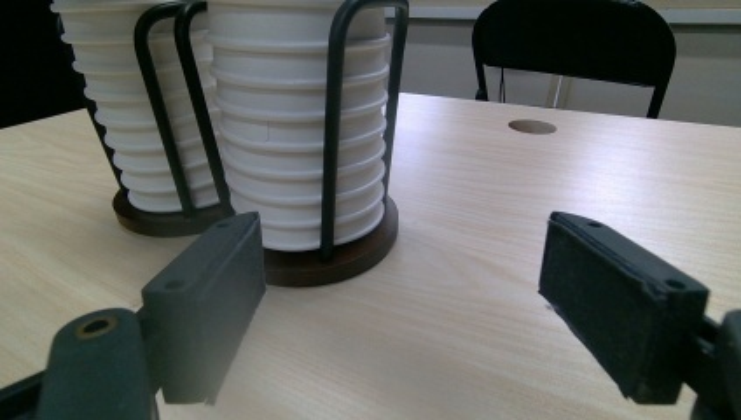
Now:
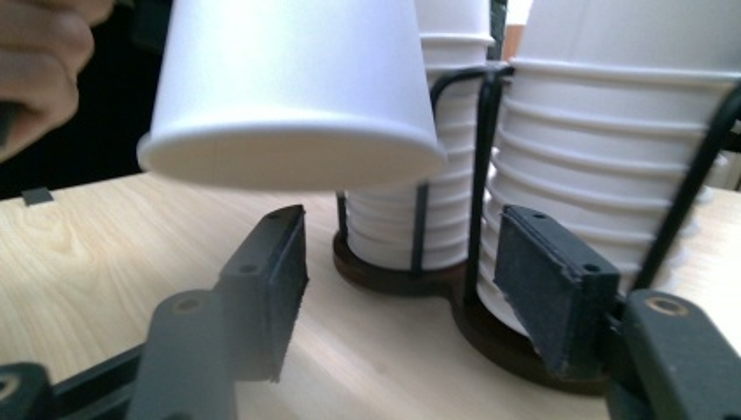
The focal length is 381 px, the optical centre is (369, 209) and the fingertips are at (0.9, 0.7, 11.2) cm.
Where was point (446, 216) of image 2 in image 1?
[195, 157]
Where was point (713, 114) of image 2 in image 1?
[330, 32]
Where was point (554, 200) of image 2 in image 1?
[258, 124]
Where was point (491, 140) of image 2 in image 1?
[199, 79]
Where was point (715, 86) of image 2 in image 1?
[332, 7]
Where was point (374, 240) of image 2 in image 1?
[143, 189]
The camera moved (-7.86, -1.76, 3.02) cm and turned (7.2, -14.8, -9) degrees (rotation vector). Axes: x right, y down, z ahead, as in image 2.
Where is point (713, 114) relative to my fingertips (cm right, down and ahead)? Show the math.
Match in image 1: (330, 32)
Lens distortion: small
With the camera's turn undone = (330, 32) rotated by (-7.2, 14.8, 9) degrees = (452, 89)
Disparity in x = 452 - 713 = -261 px
Pixels from centre = 452 - 369 = 83 px
Depth = (focal length · move right - pixels from centre · move ahead) / disparity = (381 · (-7.86) - 83 · 3.02) / (-261) = (-2994.66 - 250.66) / (-261) = -3245.32 / (-261) = 12.4 cm
Right of the camera = (x - centre x) · depth / focal length = (713 - 369) · 12.4 / 381 = 11.2 cm
Down from the camera = (y - centre y) · depth / focal length = (114 - 209) · 12.4 / 381 = -3.1 cm
Offset = (right, down, depth) - fingertips = (11.2, -3.1, 12.4) - (0.9, 0.7, 11.2) = (10.3, -3.8, 1.2) cm
Between the fingers? no
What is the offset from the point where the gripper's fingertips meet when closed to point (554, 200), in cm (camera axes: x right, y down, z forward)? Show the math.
Match in image 1: (258, 124)
Lens distortion: small
With the camera's turn undone = (258, 124) rotated by (-7.2, 14.8, 9) degrees = (370, 167)
Disparity in x = 370 - 554 = -184 px
Pixels from centre = 370 - 369 = 1 px
Depth = (focal length · move right - pixels from centre · move ahead) / disparity = (381 · (-7.86) - 1 · 3.02) / (-184) = (-2994.66 - 3.02) / (-184) = -2997.68 / (-184) = 16.3 cm
Right of the camera = (x - centre x) · depth / focal length = (554 - 369) · 16.3 / 381 = 7.9 cm
Down from the camera = (y - centre y) · depth / focal length = (200 - 209) · 16.3 / 381 = -0.4 cm
Offset = (right, down, depth) - fingertips = (7.9, -0.4, 16.3) - (0.9, 0.7, 11.2) = (7.0, -1.1, 5.1) cm
Between the fingers? no
